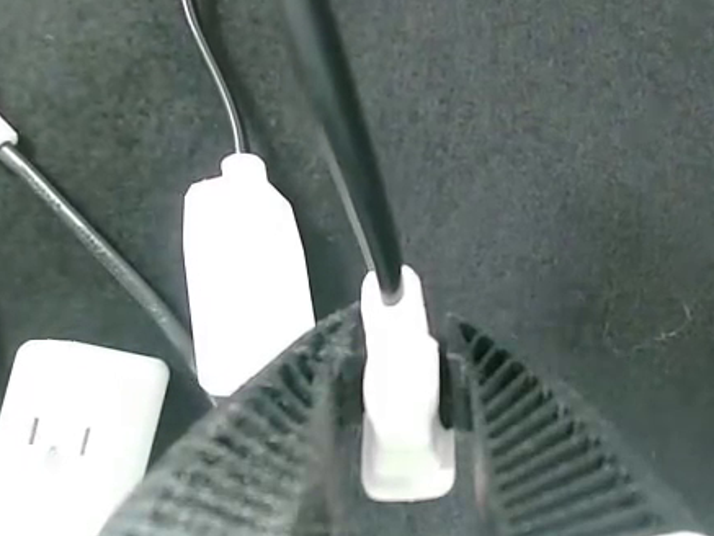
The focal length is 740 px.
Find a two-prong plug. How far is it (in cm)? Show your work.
Pixel: (399, 412)
Opposite edges: (363, 383), (438, 383)
Size in pixels = 438 - 363 = 75 px
Physical size: about 1.2 cm
Depth = focal length * physical size / size in pixels = 740 * 1.2 / 75 = 11.8 cm
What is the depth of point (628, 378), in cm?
17.6
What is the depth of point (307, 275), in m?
0.185
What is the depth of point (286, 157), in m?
0.191
